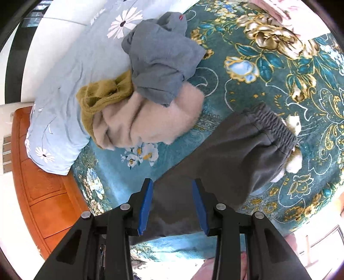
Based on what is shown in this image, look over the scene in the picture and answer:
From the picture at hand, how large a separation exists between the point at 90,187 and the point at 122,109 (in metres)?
0.617

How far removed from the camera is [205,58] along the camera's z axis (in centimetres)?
25.0

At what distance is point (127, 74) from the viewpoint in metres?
0.307

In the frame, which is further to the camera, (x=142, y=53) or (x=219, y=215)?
(x=142, y=53)

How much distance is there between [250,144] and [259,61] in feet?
0.604

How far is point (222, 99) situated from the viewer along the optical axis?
254 mm

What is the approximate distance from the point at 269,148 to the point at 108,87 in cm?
39.6

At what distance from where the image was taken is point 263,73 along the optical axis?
19.3 cm

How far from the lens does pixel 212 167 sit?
24.0 cm

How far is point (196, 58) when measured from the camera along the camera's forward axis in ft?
0.732

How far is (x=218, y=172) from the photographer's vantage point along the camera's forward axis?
0.769 ft

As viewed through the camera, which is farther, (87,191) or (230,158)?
(87,191)

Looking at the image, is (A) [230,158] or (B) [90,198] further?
(B) [90,198]

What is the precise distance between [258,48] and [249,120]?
0.586 feet

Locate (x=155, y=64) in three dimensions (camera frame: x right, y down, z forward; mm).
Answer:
(-29, -165, 228)

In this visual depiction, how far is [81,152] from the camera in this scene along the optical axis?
64.7 cm

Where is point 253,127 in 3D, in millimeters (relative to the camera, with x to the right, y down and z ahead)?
(144, -34, 194)
